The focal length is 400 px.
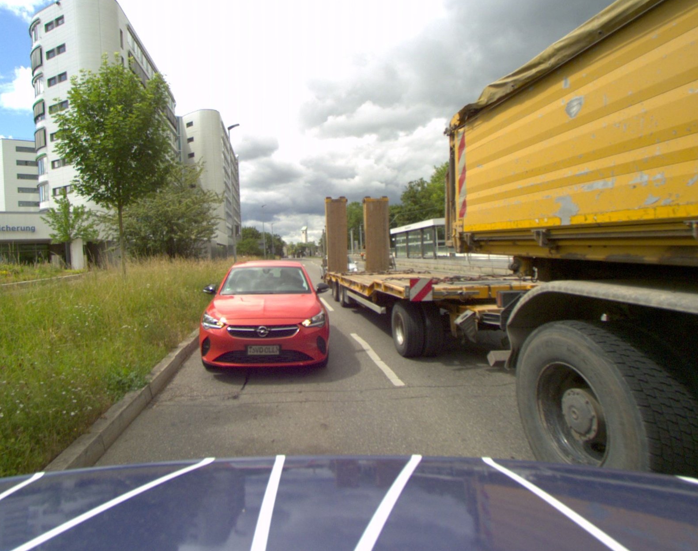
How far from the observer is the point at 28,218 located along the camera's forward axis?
31123mm

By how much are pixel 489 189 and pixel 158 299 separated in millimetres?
6639

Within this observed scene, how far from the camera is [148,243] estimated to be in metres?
19.4

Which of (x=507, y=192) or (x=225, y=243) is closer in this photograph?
(x=507, y=192)

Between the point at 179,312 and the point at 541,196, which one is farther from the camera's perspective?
the point at 179,312

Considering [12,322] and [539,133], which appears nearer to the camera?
[539,133]

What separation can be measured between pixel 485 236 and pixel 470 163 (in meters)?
0.64

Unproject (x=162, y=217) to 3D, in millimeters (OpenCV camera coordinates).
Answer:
(-8758, -2686, 17463)

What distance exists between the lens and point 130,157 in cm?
1000

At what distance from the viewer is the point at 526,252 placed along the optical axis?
2.73m

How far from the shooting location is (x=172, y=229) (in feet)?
62.1

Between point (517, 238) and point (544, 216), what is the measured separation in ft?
0.99

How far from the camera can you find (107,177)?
31.1 feet

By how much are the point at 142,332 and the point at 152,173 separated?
6523 millimetres

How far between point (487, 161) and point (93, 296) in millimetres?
6268

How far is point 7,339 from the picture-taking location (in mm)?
4756

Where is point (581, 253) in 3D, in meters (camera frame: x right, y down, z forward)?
(1.22, -0.13, 2.41)

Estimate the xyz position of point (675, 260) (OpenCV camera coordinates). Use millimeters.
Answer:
(1268, -66, 1850)

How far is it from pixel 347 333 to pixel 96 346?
4723 mm

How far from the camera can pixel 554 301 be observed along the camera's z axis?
317 cm

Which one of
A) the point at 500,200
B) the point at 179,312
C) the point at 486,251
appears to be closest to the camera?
the point at 500,200

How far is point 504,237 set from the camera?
118 inches

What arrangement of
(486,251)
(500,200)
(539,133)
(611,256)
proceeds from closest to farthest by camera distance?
(611,256)
(539,133)
(500,200)
(486,251)
